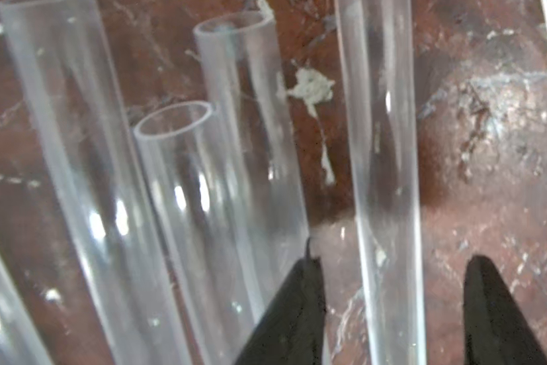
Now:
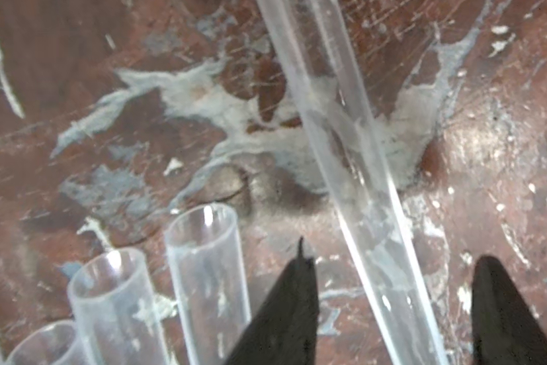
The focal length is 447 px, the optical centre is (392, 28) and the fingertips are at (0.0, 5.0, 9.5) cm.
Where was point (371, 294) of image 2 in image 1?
out of view
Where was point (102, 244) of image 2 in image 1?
[258, 3]
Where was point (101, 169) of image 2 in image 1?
out of view
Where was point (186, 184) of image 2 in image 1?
out of view
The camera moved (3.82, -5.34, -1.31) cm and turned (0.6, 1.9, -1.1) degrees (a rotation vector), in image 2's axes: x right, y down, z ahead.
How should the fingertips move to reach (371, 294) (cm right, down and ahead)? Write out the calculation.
In image 1: out of view, so can't triangulate
Depth ≈ 11.9 cm
Right of the camera ≈ -0.6 cm
Down from the camera ≈ 6.6 cm
Offset = (right, down, depth) − fingertips = (-0.6, 6.6, 11.9) − (0.0, 5.0, 9.5) = (-0.6, 1.6, 2.4) cm
Between the fingers? no
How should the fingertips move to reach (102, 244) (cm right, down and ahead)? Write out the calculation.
In image 1: (258, 3)
Lens distortion: small
Without the rotation = (258, 3) rotated by (-0.6, -1.9, 1.1) degrees = (242, 5)
Shift in y = 5 − 244 = -239 px
Pixels from centre = 5 − 28 = -23 px
Depth = (focal length × move down − pixels from centre × move ahead) ÷ shift = (447 × (-5.34) − (-23) × (-1.31)) ÷ (-239) = (-2386.98 − 30.13) ÷ (-239) = -2417.11 ÷ (-239) = 10.1 cm
Right of the camera ≈ -6.6 cm
Down from the camera ≈ 4.6 cm
Offset = (right, down, depth) − fingertips = (-6.6, 4.6, 10.1) − (0.0, 5.0, 9.5) = (-6.6, -0.4, 0.6) cm
Between the fingers? no
